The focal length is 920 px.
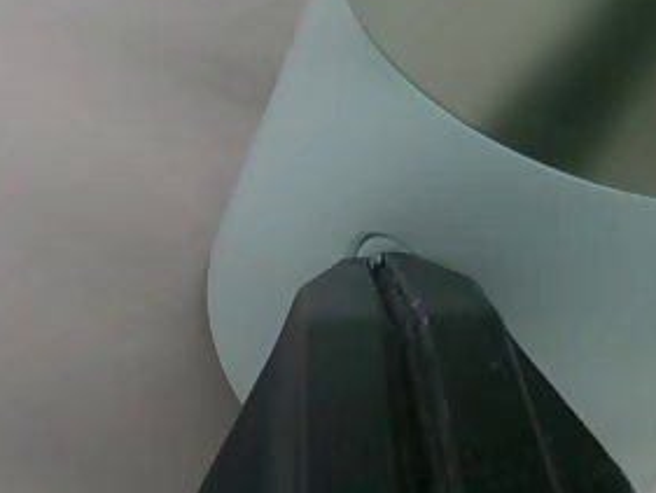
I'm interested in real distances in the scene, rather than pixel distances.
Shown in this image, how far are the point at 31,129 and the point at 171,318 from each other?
4.9 cm

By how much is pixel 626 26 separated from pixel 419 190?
1.08 inches

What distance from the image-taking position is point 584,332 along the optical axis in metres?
0.10

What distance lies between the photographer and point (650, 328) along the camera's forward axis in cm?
10.0

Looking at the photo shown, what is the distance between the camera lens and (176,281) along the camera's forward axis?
0.14 m

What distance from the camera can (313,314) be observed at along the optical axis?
87mm

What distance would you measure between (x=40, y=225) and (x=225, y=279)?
36 millimetres

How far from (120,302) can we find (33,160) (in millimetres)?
35

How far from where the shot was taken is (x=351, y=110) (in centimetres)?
10.0

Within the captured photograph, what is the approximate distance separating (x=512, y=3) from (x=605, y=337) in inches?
1.54

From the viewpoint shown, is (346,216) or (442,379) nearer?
(442,379)

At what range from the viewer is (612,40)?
79 mm

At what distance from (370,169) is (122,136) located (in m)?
0.08

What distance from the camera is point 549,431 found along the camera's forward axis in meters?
0.07

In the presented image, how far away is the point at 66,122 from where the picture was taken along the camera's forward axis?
0.546 ft

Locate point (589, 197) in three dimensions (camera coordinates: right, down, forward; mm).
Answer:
(25, -5, 89)

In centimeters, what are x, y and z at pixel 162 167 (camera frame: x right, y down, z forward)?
(-2.9, -1.4, 16.3)

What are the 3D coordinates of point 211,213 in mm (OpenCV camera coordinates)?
(-20, -6, 157)

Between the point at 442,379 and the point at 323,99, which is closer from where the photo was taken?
the point at 442,379

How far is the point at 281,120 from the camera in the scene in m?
0.11
